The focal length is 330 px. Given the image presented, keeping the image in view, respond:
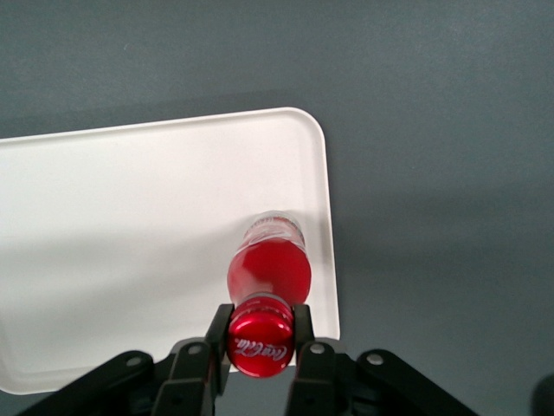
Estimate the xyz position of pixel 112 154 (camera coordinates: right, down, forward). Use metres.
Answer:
(-0.163, -0.052, 0.319)

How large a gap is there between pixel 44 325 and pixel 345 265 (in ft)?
1.074

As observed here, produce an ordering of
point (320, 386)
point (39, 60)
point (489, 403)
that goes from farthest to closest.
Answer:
1. point (489, 403)
2. point (39, 60)
3. point (320, 386)

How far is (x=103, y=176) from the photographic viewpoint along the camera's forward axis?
0.323 meters

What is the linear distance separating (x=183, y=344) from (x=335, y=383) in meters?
0.052

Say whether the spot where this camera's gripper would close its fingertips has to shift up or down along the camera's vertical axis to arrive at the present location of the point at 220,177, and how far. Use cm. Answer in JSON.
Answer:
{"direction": "up", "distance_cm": 8.4}

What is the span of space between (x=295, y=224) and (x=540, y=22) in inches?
11.57

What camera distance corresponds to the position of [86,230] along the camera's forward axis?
1.093 feet

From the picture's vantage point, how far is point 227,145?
1.052 feet

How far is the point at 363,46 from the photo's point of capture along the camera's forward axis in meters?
0.307

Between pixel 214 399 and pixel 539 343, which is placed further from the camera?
pixel 539 343

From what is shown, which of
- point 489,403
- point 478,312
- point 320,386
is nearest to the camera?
point 320,386

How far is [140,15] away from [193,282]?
0.259 metres

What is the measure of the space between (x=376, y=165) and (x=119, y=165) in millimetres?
251

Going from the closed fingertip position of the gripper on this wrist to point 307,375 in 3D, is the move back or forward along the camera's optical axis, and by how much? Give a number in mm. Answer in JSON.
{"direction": "back", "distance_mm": 61}

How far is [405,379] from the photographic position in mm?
91

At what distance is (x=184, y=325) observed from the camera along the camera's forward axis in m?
0.357

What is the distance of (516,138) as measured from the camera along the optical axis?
0.328m

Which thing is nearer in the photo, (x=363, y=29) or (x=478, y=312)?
(x=363, y=29)

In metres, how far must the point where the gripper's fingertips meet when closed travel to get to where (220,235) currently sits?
0.192

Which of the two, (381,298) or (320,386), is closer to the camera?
(320,386)

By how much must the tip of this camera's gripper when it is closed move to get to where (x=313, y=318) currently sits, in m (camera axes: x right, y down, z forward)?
(0.045, 0.065, 0.202)

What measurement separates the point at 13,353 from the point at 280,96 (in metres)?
0.394

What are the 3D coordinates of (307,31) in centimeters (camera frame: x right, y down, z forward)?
(2.4, -16.2, 30.4)

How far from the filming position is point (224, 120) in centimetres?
31.6

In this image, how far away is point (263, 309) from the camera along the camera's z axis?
13.0cm

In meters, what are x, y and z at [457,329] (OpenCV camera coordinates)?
(0.197, 0.136, 0.370)
